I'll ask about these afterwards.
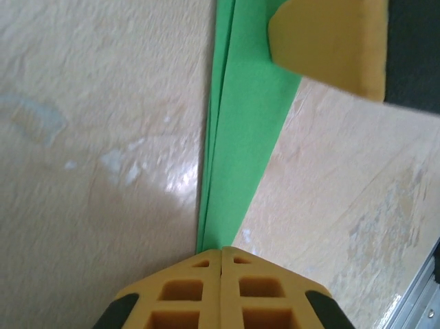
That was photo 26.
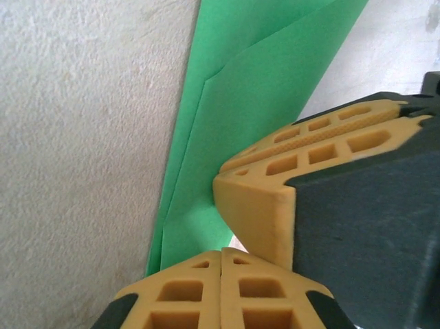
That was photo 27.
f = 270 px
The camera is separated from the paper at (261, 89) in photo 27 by 10.2 cm.
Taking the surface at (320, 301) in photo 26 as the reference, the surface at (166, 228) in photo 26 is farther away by 2.2 cm.
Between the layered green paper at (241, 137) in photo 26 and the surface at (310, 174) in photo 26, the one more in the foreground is the layered green paper at (241, 137) in photo 26.
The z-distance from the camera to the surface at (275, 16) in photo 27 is 9.9 cm.
